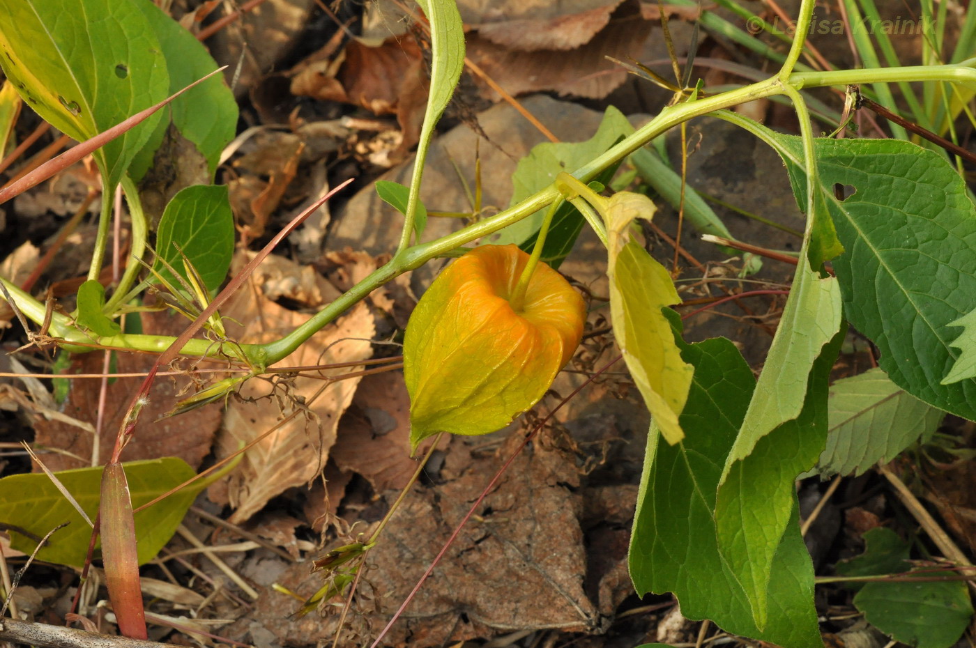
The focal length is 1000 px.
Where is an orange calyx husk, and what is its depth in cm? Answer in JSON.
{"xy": [487, 343], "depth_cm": 20.3}
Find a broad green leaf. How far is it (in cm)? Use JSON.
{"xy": [771, 486], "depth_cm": 19.3}
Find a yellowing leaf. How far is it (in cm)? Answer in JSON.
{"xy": [645, 316], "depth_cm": 17.8}
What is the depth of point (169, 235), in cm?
24.8
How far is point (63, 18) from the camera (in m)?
0.24
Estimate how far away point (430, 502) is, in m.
0.28
